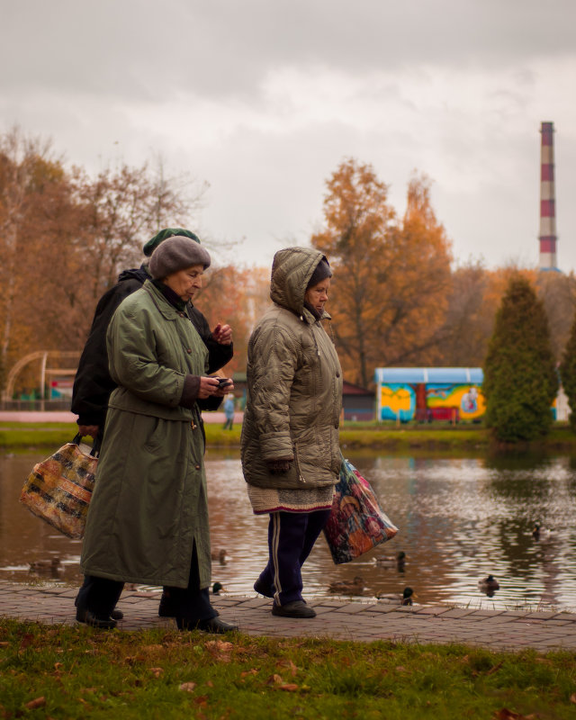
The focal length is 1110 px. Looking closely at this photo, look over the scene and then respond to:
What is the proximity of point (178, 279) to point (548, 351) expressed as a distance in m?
33.2

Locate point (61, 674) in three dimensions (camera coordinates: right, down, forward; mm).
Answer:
(-911, 1267, 4453)

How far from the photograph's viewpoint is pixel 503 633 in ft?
17.7

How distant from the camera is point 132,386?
17.6 ft

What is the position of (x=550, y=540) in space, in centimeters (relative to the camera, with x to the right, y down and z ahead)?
(301, 207, 1269)

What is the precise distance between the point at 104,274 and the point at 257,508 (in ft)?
103

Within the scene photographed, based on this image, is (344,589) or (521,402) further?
(521,402)

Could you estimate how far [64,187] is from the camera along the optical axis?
38.6 m

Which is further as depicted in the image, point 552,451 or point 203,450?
point 552,451

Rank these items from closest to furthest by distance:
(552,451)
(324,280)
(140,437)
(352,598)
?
(140,437) < (324,280) < (352,598) < (552,451)

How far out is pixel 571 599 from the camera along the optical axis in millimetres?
8555

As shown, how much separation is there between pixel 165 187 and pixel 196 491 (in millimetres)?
33156

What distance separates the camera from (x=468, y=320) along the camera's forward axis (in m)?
56.4

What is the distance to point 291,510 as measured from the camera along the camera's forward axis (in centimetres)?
601

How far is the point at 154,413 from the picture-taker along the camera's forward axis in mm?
5395

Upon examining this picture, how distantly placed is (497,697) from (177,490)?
1904mm

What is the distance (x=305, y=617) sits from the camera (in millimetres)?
5902

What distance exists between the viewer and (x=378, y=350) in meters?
49.7

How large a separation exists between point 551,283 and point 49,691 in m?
62.5

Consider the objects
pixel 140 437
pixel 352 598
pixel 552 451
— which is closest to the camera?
pixel 140 437

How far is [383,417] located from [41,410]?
1348cm

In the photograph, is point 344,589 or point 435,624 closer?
point 435,624

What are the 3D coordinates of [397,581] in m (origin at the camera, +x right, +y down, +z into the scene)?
(0.96, 1.94, 9.67)
